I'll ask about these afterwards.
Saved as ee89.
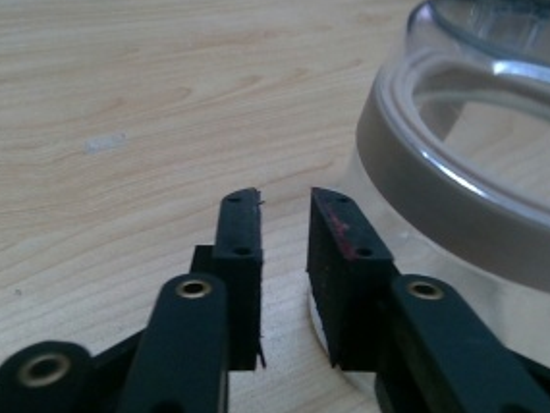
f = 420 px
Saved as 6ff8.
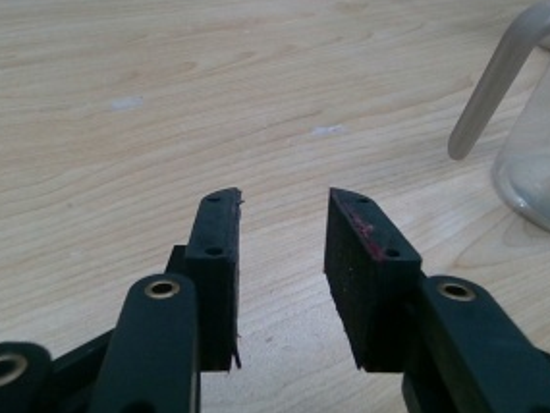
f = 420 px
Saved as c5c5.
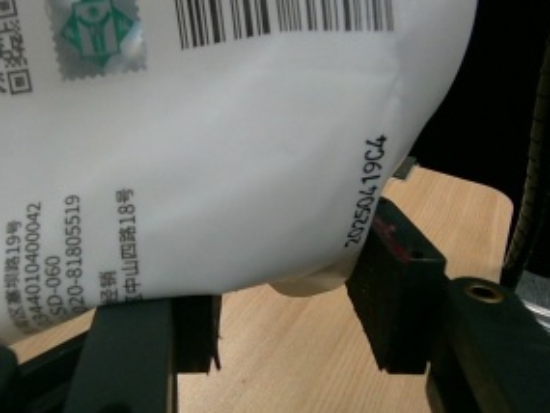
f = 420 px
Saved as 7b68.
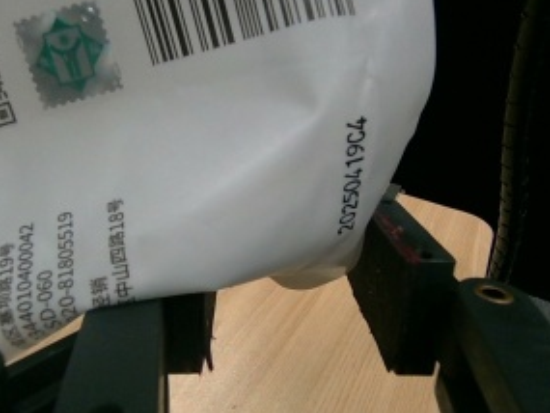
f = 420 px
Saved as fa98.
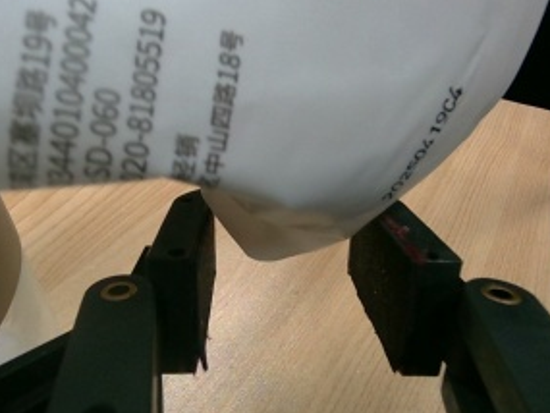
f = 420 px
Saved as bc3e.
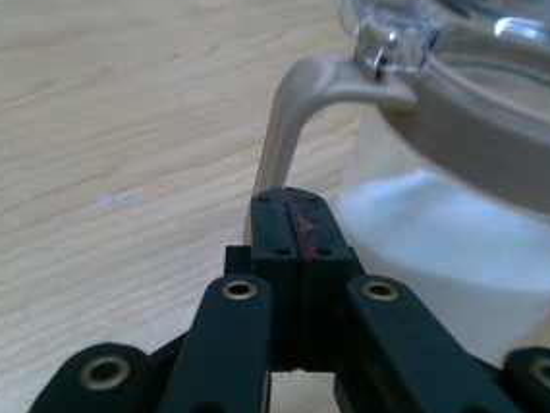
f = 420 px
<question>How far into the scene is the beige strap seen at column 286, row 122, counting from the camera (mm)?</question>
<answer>105 mm</answer>
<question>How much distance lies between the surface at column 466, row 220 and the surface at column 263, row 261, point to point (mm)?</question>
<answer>56 mm</answer>
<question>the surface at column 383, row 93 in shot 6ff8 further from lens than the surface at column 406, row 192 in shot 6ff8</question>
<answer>Yep</answer>
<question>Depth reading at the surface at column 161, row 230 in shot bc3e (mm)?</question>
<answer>173 mm</answer>
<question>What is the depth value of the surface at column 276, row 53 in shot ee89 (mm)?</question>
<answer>311 mm</answer>
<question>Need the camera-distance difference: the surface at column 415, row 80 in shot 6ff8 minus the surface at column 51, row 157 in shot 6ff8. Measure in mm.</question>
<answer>99 mm</answer>
